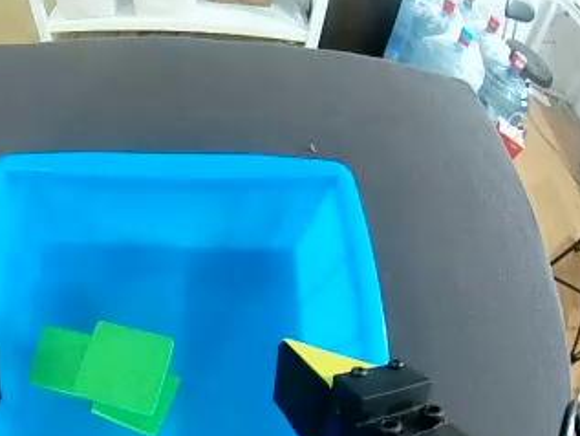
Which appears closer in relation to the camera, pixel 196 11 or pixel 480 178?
pixel 480 178

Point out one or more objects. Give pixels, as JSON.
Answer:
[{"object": "green cubes", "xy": [112, 374]}]

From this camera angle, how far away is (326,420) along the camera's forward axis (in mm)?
93

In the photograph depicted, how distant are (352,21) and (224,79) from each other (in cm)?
135.1

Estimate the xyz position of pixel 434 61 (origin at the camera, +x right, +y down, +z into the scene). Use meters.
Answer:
(0.569, -0.539, 1.271)

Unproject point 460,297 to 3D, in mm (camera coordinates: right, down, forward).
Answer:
(124, 53, 250)

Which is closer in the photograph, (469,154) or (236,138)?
(236,138)

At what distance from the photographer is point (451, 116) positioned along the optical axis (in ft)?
1.168

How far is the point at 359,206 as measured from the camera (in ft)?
0.560

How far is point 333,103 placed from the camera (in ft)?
1.040

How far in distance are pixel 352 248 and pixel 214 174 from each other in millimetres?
67

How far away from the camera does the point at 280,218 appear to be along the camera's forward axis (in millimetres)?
198

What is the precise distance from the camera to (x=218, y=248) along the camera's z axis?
8.37 inches

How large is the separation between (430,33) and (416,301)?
1350 mm

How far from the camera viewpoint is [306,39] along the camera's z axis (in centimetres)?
142.5

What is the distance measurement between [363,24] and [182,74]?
1387 mm

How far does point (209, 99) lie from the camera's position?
28.7cm

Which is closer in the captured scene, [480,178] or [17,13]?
[480,178]
